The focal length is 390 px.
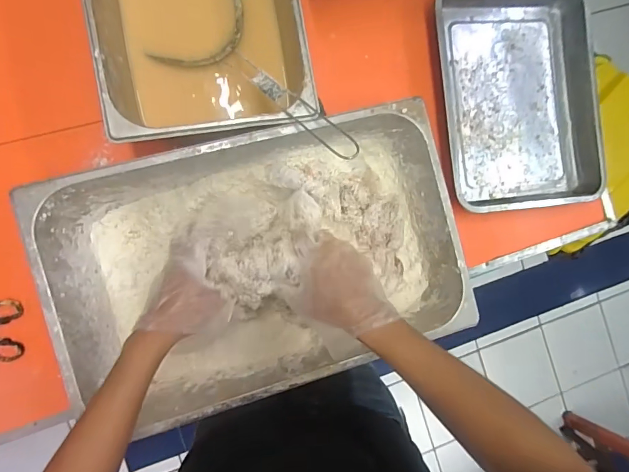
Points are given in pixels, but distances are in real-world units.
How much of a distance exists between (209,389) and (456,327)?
348 mm

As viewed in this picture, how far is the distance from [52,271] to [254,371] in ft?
0.94

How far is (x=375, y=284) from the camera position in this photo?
48.8cm

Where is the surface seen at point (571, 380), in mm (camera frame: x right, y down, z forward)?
(1124, 631, 1676)

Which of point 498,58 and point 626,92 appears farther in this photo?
point 626,92

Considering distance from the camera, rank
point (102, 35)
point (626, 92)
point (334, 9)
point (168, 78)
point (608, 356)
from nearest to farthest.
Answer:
point (102, 35) → point (168, 78) → point (334, 9) → point (626, 92) → point (608, 356)

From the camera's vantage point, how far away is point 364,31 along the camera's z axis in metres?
0.69

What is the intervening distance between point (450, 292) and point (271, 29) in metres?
0.48

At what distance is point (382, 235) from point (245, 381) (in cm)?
30.2

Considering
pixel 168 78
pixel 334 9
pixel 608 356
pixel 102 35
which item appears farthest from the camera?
pixel 608 356

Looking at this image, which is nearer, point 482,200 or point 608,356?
point 482,200

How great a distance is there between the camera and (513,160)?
0.72m

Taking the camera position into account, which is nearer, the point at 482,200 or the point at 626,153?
the point at 482,200

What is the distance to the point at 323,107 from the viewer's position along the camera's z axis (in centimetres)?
67.4

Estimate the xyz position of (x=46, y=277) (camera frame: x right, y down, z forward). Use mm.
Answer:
(-318, 50, 461)

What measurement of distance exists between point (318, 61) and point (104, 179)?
1.346 ft

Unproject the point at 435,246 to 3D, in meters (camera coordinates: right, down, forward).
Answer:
(0.183, 0.017, 0.580)

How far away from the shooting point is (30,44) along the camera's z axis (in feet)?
2.06

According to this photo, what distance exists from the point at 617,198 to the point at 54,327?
1.40 metres

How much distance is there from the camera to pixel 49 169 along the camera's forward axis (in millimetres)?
595

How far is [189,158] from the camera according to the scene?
19.73 inches

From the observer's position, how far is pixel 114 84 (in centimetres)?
49.1

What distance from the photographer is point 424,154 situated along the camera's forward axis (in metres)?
0.54
